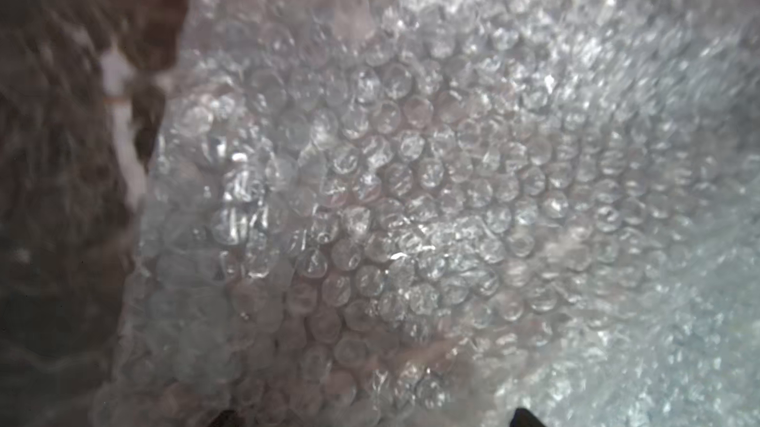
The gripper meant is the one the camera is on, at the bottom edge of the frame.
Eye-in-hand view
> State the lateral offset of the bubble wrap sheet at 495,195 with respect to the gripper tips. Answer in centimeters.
4.3 cm right
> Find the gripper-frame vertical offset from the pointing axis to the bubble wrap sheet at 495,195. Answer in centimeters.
5.0 cm up
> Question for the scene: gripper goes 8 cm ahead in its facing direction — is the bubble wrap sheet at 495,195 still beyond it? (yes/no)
no
